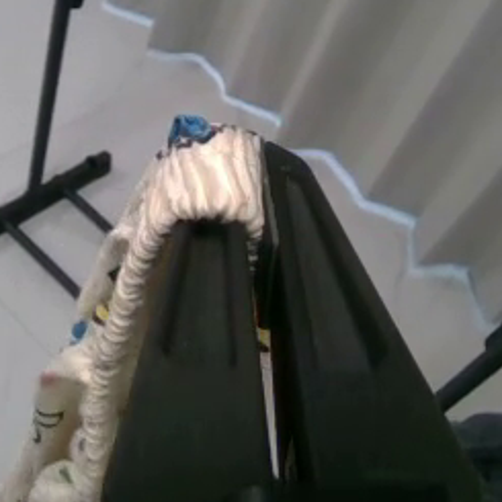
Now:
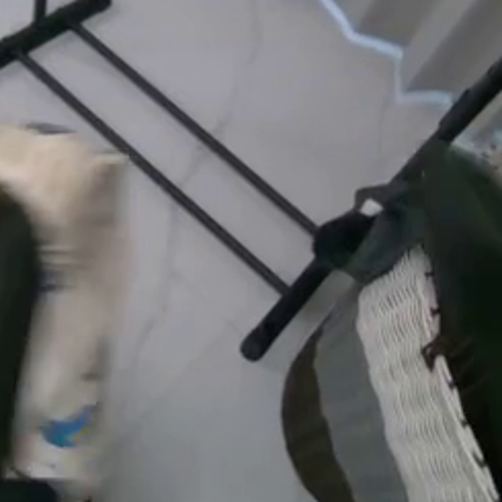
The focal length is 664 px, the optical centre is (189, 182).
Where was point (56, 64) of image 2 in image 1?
[48, 237]
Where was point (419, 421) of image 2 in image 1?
out of view
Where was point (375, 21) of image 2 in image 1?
[386, 190]
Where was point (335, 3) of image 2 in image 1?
[343, 168]
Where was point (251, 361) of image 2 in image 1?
out of view
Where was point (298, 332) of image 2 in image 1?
out of view
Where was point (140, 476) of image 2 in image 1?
out of view
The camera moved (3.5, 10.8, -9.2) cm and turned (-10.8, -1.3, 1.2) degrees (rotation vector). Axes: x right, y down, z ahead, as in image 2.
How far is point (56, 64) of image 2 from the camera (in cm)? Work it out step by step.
Same point in image 1: (48, 237)
Lens distortion: small
Corrected for the turn = (48, 237) rotated by (10.8, 1.3, -1.2) degrees = (63, 114)
Shift in y = 114 - 64 = 50 px
Pixels from centre = 114 - 182 = -68 px
Depth = (focal length × move down - pixels from centre × move ahead) / shift = (664 × 10.8 - (-68) × (-9.2)) / 50 = (7171.2 - 625.6) / 50 = 6545.6 / 50 = 130.9 cm
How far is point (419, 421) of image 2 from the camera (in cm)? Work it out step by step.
Same point in image 1: out of view, so can't triangulate
Depth by eye ≈ 68.1 cm
